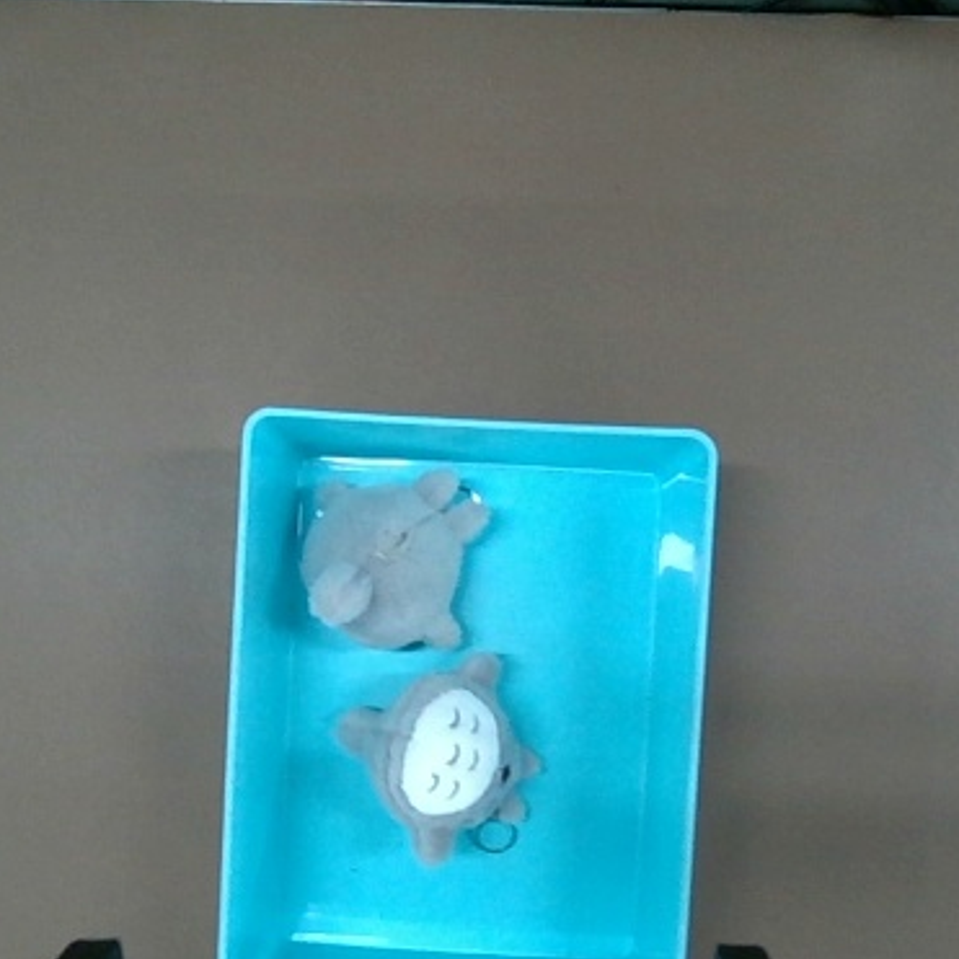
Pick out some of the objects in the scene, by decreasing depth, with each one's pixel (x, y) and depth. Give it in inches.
gray plush toy: [445, 758]; 21.4 in
gray plush toy: [381, 564]; 21.4 in

